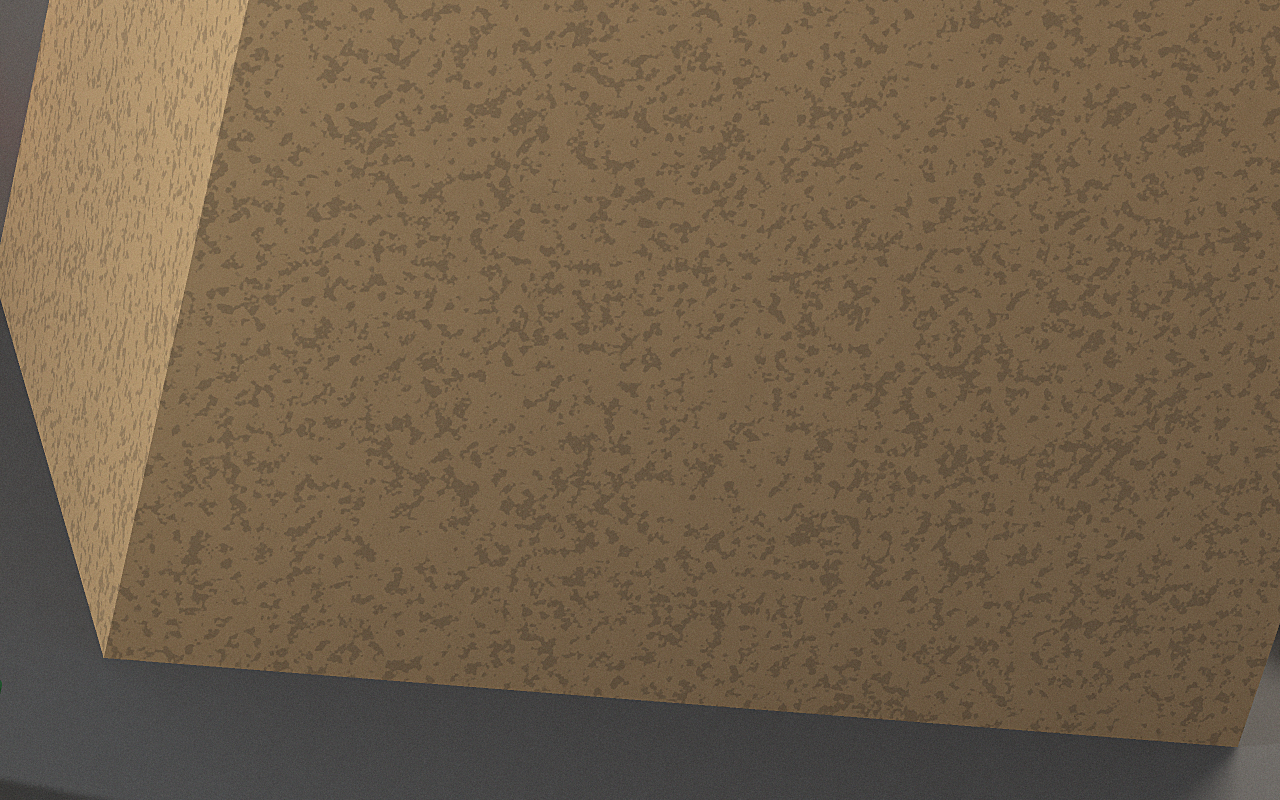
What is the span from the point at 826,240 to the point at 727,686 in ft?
0.407

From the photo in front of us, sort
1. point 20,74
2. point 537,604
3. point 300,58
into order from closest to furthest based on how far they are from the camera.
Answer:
point 300,58 < point 537,604 < point 20,74

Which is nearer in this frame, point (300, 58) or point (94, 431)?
point (300, 58)

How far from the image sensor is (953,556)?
1.195m

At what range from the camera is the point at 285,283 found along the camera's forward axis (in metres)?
1.112

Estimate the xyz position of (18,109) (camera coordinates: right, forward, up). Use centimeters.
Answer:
(-18.3, 142.0, 8.6)

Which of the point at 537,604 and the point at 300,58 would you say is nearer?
the point at 300,58

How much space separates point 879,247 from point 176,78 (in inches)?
6.74

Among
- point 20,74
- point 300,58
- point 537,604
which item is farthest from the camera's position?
point 20,74

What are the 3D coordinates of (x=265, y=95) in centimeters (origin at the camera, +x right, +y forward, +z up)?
(-8.4, 108.7, 6.9)

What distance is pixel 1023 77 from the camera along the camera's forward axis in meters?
1.134

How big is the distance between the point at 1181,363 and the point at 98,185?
27.3cm

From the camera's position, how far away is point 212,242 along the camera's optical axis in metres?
1.102

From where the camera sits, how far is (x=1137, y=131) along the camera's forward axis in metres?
1.149

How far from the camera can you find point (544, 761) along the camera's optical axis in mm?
1154

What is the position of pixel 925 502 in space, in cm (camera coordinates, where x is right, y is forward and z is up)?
(7.0, 118.5, -2.5)

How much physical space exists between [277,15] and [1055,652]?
276mm

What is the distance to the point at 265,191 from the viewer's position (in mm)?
1099

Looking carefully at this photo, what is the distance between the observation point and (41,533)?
1.195 meters

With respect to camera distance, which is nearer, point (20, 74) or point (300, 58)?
point (300, 58)

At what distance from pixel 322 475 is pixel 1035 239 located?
180mm

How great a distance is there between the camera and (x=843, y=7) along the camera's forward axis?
3.651ft

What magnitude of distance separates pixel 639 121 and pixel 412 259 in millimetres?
62
